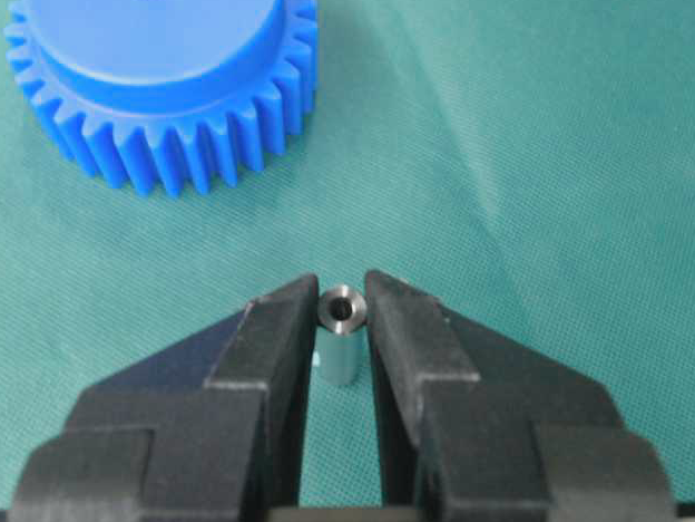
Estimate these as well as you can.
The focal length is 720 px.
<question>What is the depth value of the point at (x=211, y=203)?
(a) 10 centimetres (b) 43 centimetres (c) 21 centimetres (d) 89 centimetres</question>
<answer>c</answer>
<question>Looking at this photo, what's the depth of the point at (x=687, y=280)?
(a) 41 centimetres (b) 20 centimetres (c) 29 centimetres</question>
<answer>b</answer>
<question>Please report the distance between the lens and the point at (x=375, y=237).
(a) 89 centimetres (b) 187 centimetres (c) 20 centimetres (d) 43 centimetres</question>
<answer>c</answer>
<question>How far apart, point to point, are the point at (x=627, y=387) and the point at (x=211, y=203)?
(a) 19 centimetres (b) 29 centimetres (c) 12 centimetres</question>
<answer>c</answer>
